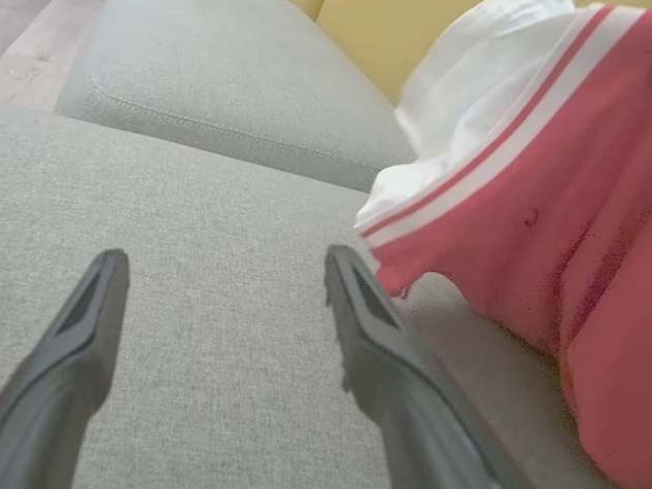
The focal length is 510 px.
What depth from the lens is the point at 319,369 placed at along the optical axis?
270 millimetres

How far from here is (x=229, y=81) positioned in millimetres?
654

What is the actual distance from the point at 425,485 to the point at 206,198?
31.9 cm

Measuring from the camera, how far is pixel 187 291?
272 millimetres

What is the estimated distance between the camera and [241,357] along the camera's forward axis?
253 mm

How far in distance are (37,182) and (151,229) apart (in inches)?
3.22

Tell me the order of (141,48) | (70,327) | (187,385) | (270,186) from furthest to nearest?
1. (141,48)
2. (270,186)
3. (187,385)
4. (70,327)

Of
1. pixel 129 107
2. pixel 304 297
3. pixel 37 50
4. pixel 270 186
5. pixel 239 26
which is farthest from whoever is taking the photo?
pixel 37 50

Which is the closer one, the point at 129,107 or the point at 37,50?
the point at 129,107

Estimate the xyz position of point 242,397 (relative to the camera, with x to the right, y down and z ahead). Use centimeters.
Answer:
(-3.9, 7.2, 23.5)

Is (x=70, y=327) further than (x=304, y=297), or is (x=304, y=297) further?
(x=304, y=297)

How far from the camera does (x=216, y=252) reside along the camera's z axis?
1.015 feet

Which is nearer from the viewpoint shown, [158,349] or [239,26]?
[158,349]

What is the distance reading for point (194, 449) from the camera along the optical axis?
0.206m

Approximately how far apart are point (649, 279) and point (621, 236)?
2.2 centimetres

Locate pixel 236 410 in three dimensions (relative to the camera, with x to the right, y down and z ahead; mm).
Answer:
(-41, 75, 228)

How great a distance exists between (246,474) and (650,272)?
7.74 inches

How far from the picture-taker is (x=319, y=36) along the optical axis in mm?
1156

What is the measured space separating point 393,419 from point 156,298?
0.205 meters

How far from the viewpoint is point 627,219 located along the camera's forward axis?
25.3 cm

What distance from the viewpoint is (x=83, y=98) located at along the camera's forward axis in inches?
21.74

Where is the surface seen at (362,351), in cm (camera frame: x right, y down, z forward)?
(0.5, 1.7, 8.4)

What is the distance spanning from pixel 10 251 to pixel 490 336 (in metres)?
0.301
